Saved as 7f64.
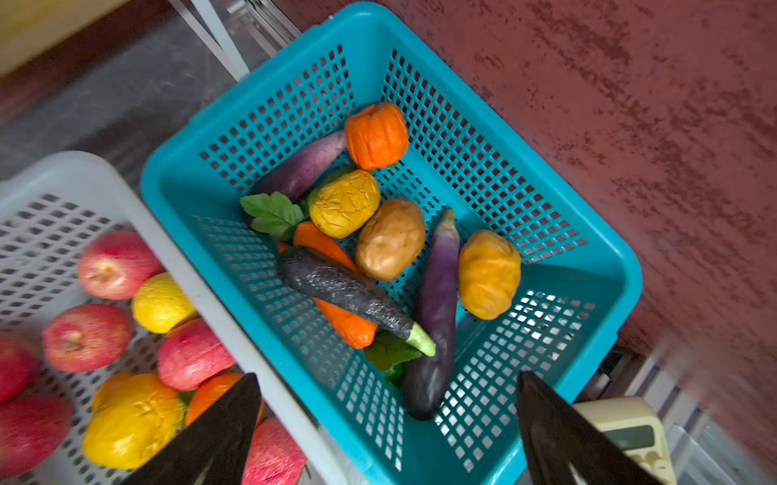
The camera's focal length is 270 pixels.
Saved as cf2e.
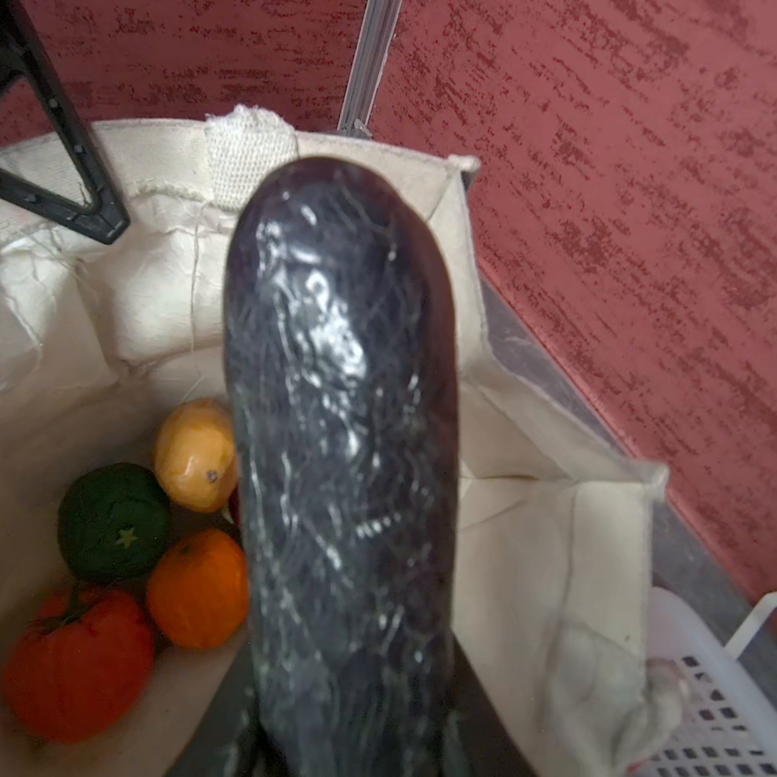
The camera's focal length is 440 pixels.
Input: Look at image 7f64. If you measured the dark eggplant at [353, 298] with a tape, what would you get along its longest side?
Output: approximately 144 millimeters
